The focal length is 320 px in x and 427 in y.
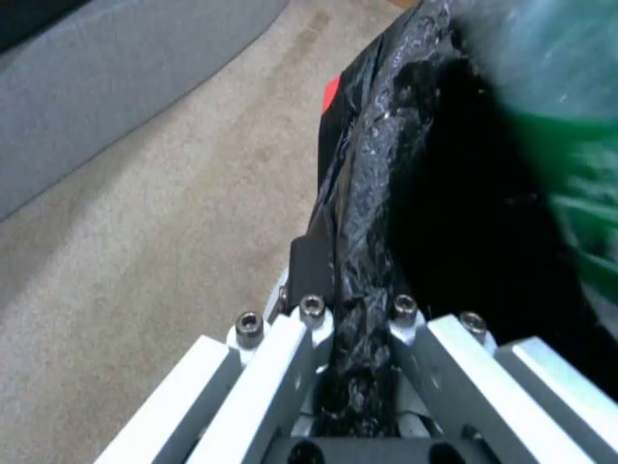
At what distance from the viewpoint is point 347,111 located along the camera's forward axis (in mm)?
145

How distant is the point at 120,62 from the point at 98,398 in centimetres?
38.8

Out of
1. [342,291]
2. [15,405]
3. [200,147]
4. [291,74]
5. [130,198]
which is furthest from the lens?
[291,74]

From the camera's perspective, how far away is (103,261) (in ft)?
1.55

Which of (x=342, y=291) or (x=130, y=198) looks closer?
(x=342, y=291)

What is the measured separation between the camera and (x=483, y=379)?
7.0 centimetres

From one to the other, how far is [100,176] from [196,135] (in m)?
0.17

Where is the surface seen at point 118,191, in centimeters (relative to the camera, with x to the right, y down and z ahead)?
(-32.6, -5.2, 53.3)

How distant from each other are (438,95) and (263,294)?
1.340 ft

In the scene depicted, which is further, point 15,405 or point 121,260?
point 121,260

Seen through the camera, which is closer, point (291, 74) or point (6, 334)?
point (6, 334)

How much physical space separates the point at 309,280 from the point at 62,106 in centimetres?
53.8

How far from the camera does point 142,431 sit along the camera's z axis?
6.4cm

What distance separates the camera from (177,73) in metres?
0.62

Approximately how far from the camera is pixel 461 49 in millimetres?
125

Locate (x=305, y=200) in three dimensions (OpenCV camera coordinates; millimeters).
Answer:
(-7, -45, 595)

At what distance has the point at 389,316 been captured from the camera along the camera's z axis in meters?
0.10

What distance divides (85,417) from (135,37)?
0.43 m

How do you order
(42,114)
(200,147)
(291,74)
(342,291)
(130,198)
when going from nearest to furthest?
1. (342,291)
2. (42,114)
3. (130,198)
4. (200,147)
5. (291,74)

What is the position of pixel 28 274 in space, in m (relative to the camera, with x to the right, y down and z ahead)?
(-0.405, 0.045, 0.447)

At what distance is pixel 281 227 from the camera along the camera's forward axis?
21.98 inches

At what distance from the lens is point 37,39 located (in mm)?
404

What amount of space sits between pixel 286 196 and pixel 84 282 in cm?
33.5
